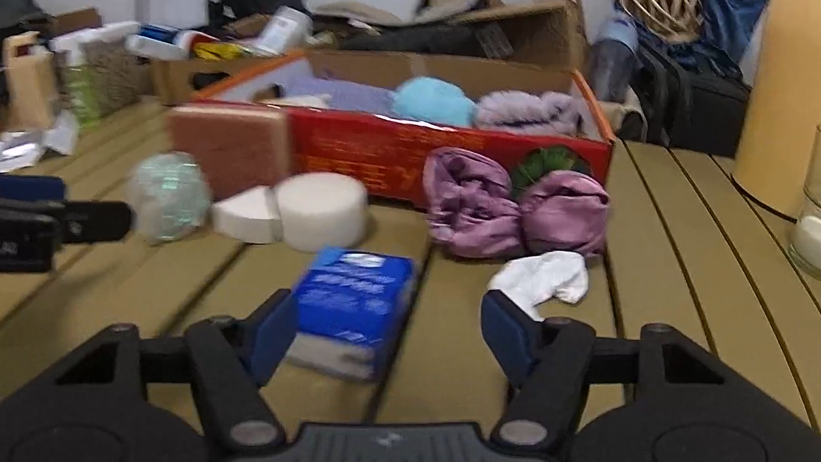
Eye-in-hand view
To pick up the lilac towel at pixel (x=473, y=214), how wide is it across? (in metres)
0.050
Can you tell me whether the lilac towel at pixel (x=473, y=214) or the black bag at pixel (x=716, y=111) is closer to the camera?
lilac towel
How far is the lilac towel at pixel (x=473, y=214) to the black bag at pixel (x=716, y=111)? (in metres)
0.575
